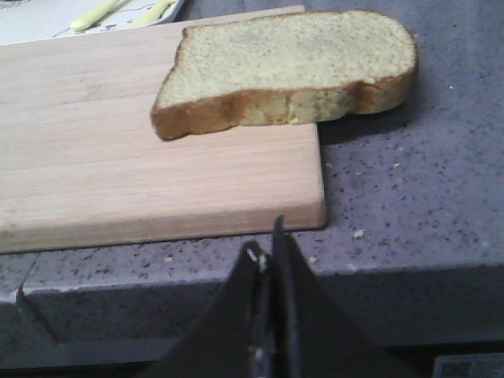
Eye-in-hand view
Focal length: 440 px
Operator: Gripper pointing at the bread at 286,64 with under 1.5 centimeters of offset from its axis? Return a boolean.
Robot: False
